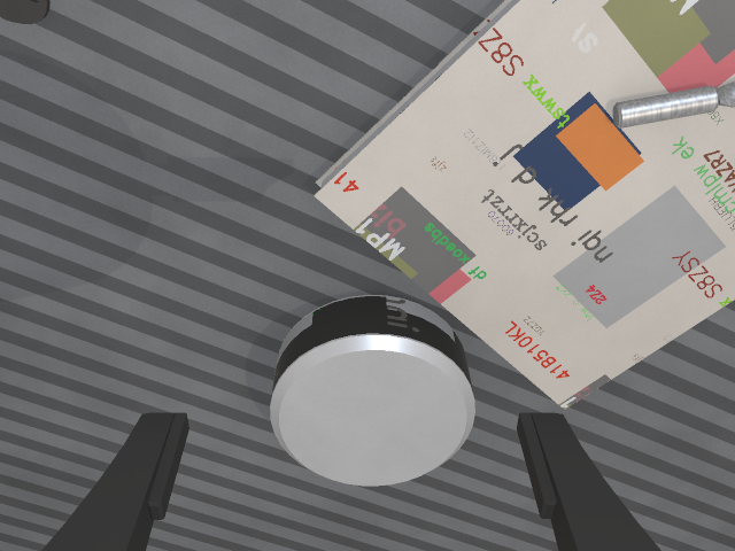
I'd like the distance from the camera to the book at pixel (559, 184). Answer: 0.252 metres.
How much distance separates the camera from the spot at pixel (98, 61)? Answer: 0.238 metres.
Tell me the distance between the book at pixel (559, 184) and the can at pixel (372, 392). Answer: 0.107 metres.
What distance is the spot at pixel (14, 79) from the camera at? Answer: 0.241 metres.
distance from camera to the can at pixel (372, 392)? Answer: 0.276 metres.
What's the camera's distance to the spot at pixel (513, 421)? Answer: 0.334 metres.
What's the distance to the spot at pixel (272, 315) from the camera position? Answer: 0.298 metres.
